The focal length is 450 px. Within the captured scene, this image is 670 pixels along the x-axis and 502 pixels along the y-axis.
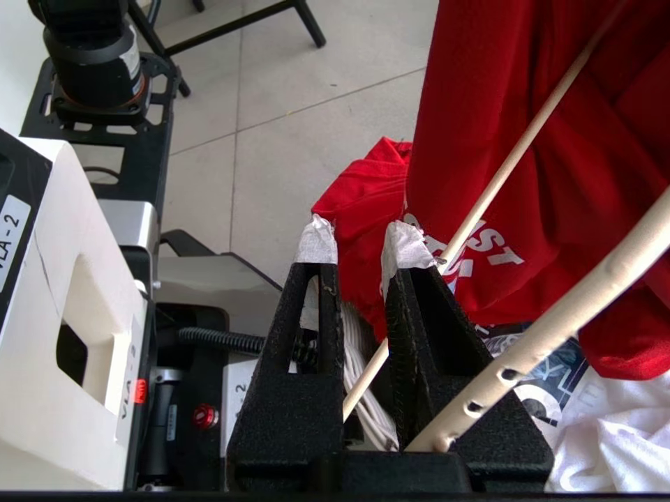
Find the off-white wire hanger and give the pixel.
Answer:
[361, 380]

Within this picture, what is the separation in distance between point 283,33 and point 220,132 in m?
0.34

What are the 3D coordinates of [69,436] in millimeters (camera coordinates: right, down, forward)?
(-143, 100, 239)

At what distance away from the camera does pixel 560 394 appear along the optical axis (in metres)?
0.34

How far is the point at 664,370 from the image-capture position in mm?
298

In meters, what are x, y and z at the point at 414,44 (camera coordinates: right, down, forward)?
(0.177, -0.463, 1.019)

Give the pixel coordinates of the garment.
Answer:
(571, 139)

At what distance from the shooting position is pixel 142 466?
1.879 feet

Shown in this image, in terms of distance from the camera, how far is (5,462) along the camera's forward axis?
191mm

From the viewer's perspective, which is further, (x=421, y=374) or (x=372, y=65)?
(x=372, y=65)

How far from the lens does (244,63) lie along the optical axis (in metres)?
1.24

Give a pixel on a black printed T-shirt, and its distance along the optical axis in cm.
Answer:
(553, 390), 34.0 cm

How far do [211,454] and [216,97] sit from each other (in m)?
0.99

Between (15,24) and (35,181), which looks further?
(15,24)

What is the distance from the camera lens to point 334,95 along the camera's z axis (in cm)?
104.6

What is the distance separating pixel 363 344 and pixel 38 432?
0.28 metres

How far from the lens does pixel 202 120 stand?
121.0 centimetres

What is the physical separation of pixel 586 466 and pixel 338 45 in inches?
41.53

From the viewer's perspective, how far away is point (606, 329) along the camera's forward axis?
1.013 feet

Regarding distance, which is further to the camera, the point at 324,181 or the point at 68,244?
the point at 324,181
